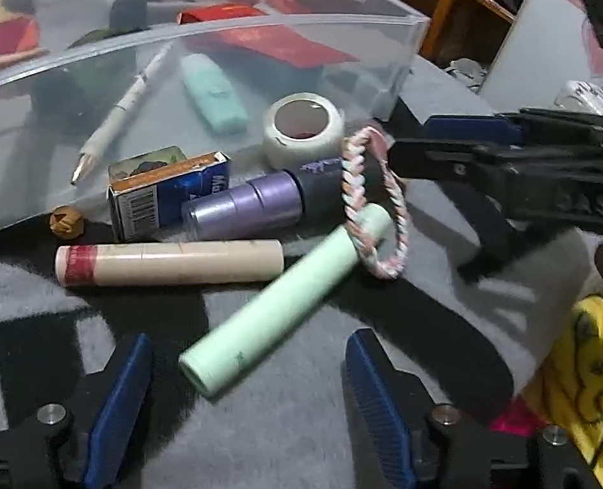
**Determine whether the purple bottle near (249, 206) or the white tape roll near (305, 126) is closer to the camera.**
The closer one is the purple bottle.

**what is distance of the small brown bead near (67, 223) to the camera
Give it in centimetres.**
Close to 13.6 cm.

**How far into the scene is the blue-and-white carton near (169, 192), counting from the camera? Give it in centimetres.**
Estimated at 14.2 cm.

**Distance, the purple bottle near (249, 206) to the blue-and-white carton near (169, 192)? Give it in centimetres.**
Around 3.2 cm, point to point.

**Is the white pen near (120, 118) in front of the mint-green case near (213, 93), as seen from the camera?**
yes

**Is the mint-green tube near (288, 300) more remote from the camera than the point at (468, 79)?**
no

